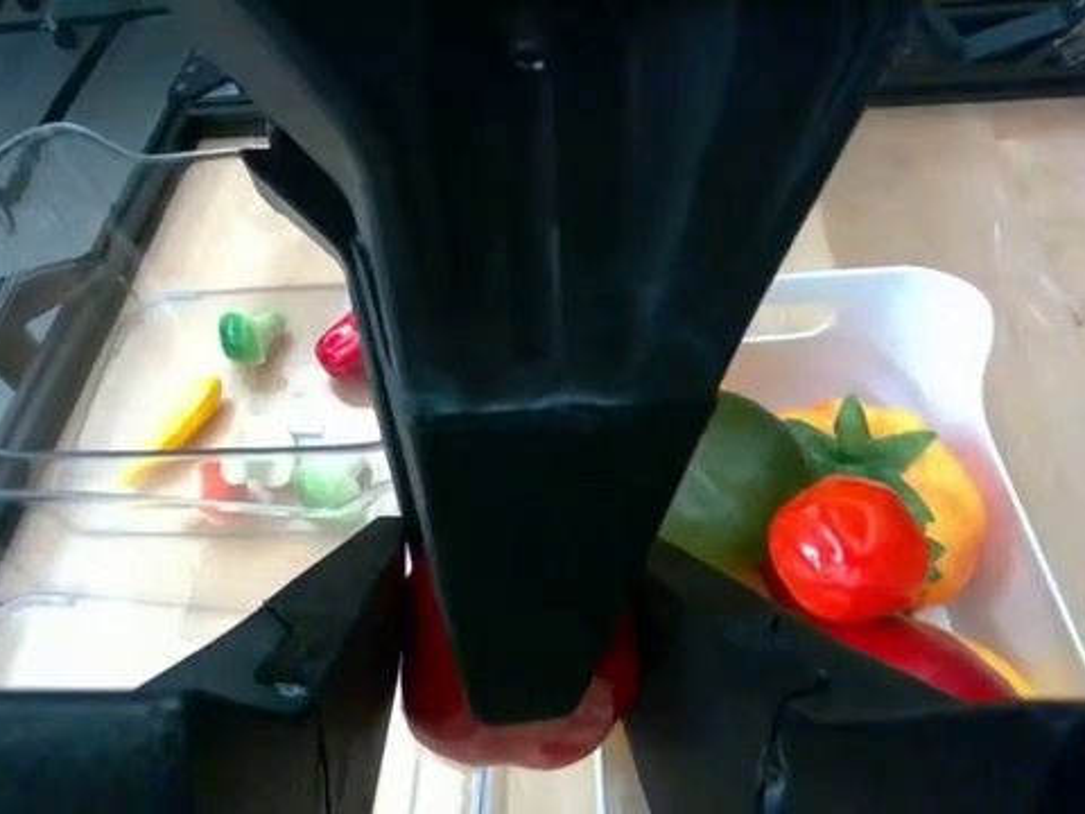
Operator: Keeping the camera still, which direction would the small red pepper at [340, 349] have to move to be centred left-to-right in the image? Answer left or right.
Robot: right
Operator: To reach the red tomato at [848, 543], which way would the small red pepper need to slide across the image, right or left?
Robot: right
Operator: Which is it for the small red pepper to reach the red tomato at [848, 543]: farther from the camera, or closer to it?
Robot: closer
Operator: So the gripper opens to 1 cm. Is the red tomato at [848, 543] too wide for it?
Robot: yes
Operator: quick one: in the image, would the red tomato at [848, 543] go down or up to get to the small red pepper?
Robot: up
